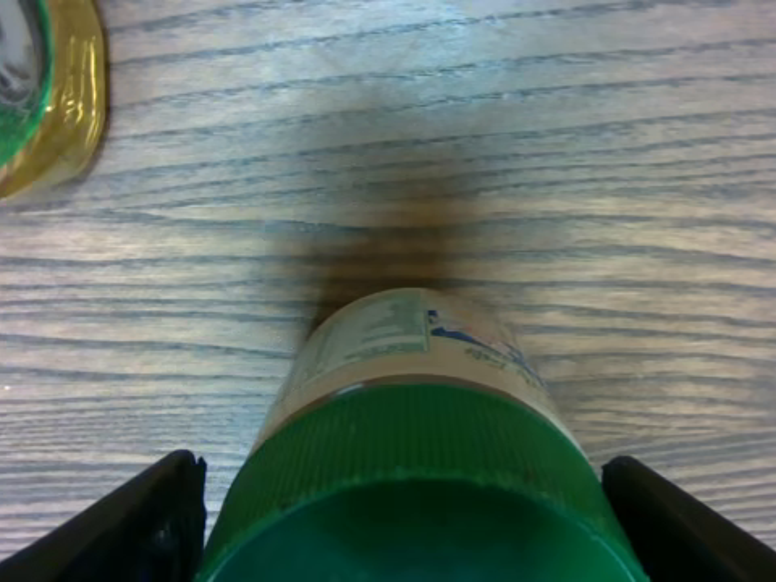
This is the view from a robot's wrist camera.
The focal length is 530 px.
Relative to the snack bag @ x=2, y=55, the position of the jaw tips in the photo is lower.
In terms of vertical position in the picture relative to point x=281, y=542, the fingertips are further up.
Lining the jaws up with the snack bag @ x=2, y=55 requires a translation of 7.4 centimeters left and 7.0 centimeters up.
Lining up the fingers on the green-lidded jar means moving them 0.1 centimeters right and 2.3 centimeters up.
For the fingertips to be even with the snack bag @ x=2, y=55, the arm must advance 2.9 centimeters.
